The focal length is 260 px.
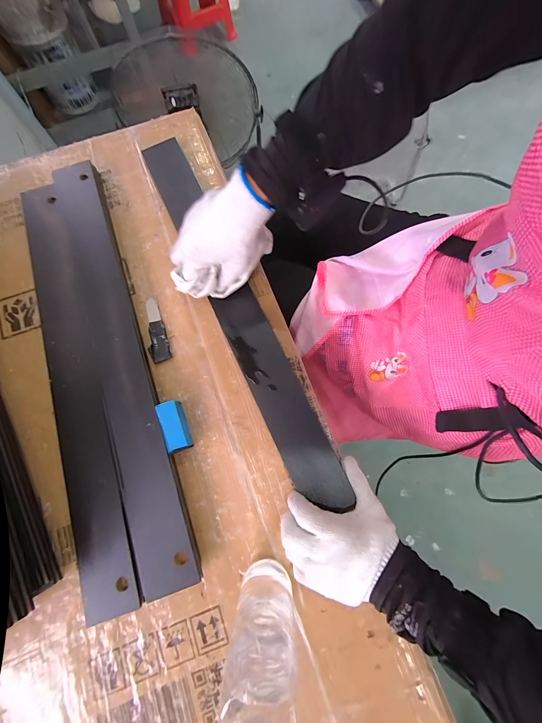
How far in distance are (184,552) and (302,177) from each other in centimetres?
42.4

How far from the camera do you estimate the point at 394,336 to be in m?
0.404

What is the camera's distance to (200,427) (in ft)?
1.120

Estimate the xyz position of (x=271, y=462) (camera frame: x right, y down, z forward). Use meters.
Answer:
(0.001, 0.127, 0.330)

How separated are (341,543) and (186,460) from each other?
7.81 inches

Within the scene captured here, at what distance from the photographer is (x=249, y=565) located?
30.4 cm

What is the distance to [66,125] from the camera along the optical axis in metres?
1.476

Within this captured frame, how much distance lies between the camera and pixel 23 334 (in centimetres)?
37.0

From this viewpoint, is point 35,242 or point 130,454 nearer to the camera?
point 130,454

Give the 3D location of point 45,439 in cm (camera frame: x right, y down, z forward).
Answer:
(-29.3, 10.1, 34.2)

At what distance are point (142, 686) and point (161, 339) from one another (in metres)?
0.386

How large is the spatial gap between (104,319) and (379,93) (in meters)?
0.402

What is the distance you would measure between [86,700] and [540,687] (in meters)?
0.414

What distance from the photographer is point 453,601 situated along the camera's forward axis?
0.238m

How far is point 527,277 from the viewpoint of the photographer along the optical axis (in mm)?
190

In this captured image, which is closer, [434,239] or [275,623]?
[275,623]

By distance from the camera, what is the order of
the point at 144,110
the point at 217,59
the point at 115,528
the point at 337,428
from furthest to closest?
the point at 144,110
the point at 217,59
the point at 337,428
the point at 115,528

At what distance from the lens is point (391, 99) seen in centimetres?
23.5

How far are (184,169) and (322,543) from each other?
0.600 m

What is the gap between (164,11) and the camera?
146.7 centimetres

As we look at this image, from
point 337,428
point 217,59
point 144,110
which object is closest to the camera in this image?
point 337,428

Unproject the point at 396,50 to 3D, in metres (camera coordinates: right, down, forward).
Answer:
(0.103, -0.255, 0.216)

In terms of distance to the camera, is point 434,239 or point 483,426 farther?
point 434,239
